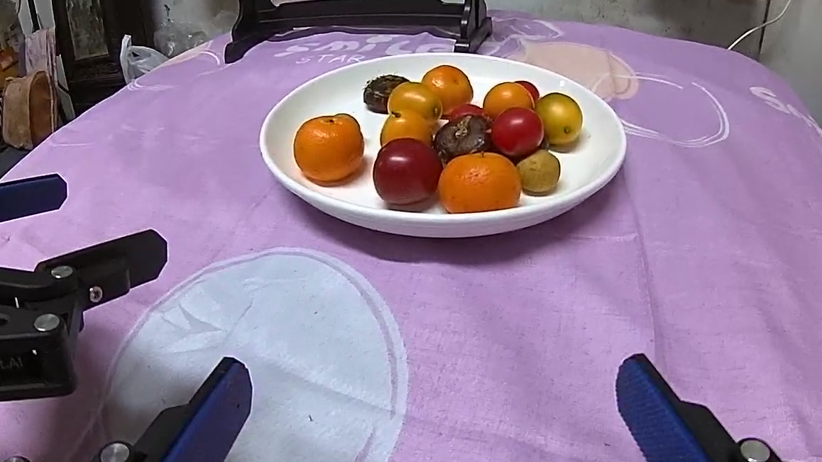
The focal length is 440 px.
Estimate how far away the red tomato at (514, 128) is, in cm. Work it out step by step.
Physical span ≈ 3.0 cm
Edge pixels: (502, 112), (533, 152)
Span in pixels = √((533 - 502)² + (152 - 112)²) = 51 px
Distance = focal length · physical span / span in pixels = 440 · 3.0 / 51 = 25.9 cm
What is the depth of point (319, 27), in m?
0.58
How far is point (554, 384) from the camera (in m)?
0.17
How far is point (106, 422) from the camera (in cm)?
14.8
